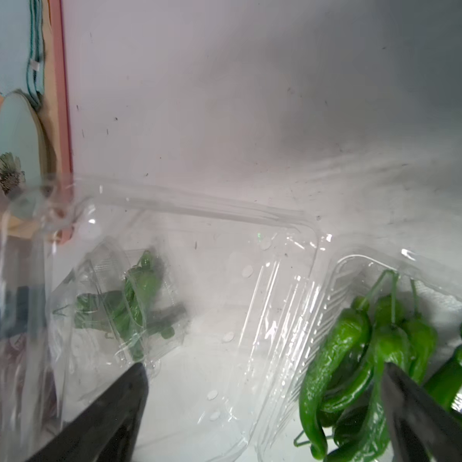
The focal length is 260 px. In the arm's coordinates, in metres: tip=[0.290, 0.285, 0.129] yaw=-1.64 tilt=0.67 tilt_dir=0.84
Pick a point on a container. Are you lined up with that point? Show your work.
Container: pixel (262, 280)
Where the gripper would land, going straight down: (347, 291)
Offset right in the picture: about -0.075 m
Offset up in the picture: about -0.002 m
Picture right, in the arm's axes = (cos(yaw), sin(yaw)) = (cos(-1.64), sin(-1.64)) = (-0.069, -0.998)
Picture up, in the arm's axes = (-sin(yaw), cos(yaw)) = (0.998, -0.069)
Move = offset right * picture right + offset up * picture up = -0.075 * (-0.069, -0.998) + (-0.002) * (0.998, -0.069) = (0.003, 0.075) m
Goal = tip + move = (0.290, 0.285) + (0.003, 0.075) = (0.293, 0.360) m
Length of the move = sqrt(0.003^2 + 0.075^2) = 0.075 m
Lined up (within 0.02 m)? 0.075 >= 0.02, so no
